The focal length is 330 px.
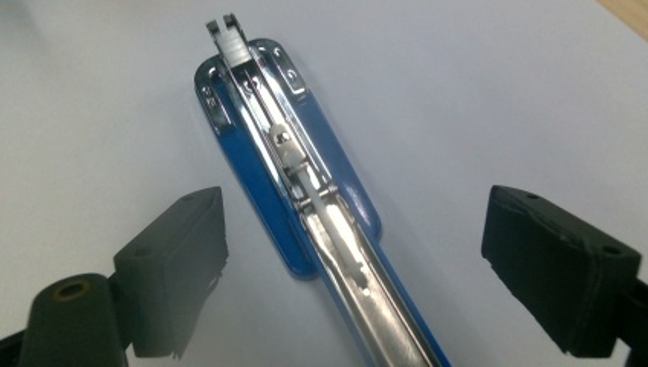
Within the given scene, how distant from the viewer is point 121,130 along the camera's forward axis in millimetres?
188

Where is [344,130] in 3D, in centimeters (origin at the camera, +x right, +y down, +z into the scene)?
(1.1, -2.8, 18.0)

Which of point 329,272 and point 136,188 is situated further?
point 136,188

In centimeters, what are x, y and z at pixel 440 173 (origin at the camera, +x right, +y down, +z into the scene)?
(6.0, -0.5, 16.8)

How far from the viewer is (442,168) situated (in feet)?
0.555

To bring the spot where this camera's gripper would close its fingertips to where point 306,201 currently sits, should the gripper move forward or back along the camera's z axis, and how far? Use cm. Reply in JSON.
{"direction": "forward", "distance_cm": 2.2}

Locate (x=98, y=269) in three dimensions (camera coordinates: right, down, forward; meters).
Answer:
(-0.109, 0.042, 0.160)

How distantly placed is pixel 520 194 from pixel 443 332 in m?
0.082

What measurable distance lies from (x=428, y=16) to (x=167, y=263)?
20.8cm

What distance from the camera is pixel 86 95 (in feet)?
0.652

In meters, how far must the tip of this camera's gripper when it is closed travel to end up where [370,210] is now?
0.042

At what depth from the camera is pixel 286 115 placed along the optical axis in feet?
0.505

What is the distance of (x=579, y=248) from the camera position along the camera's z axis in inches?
2.58

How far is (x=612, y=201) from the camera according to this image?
0.518 feet

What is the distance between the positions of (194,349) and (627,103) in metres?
0.249

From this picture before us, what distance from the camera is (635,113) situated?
0.173 meters

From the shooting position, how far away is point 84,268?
161 millimetres

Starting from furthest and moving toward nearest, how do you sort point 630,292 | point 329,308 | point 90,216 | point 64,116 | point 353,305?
point 64,116
point 90,216
point 329,308
point 353,305
point 630,292

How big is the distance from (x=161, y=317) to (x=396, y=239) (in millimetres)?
113

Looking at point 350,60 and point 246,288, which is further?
point 350,60

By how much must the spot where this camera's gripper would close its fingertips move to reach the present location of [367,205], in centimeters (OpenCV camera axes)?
(1.1, 0.4, 4.0)

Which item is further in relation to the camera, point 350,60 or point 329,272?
point 350,60

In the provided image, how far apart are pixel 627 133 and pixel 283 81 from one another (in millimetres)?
179

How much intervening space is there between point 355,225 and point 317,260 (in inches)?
0.79

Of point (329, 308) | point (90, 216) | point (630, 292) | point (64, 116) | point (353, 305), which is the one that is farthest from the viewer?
point (64, 116)

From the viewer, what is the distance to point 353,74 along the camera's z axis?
193 mm

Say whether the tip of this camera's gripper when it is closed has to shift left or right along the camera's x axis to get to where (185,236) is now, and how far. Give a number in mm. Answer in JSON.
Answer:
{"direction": "left", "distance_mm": 40}
